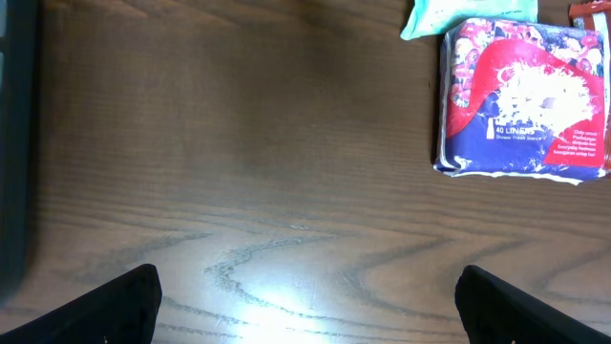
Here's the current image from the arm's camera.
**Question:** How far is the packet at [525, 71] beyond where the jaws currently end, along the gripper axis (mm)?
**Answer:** Approx. 177 mm

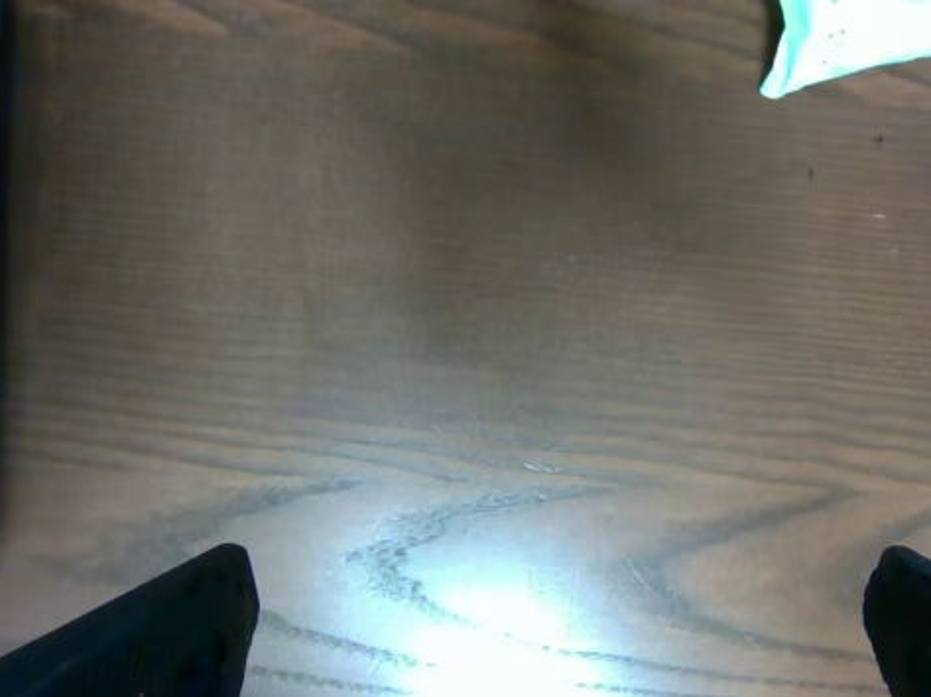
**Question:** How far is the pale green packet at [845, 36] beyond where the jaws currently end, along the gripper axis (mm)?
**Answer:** Approx. 254 mm

